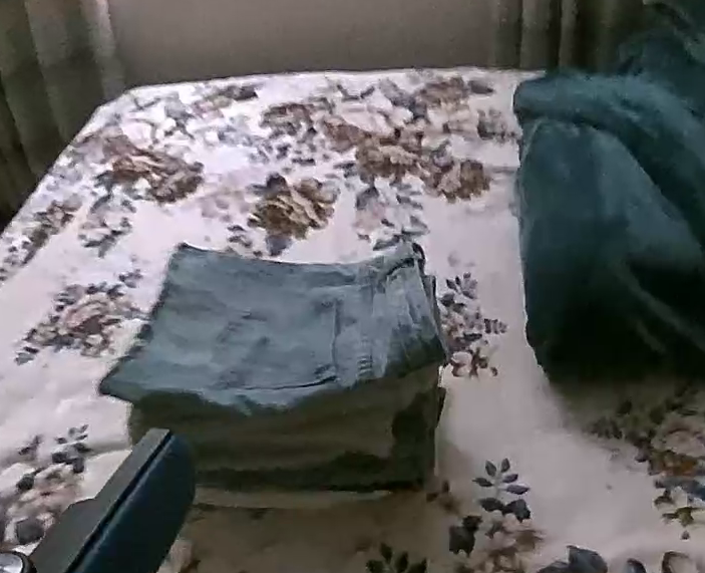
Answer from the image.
What is the depth value of pixel (394, 375) (inches)? Tell me briefly.
Roughly 21.6 inches.
Is pixel (118, 92) nearer to the point the photo was taken from than pixel (655, 195)? Yes or no?
no
Tell me the distance from the camera to pixel (284, 242). Give it in inches. Tell me briefly.
It's 42.2 inches away.
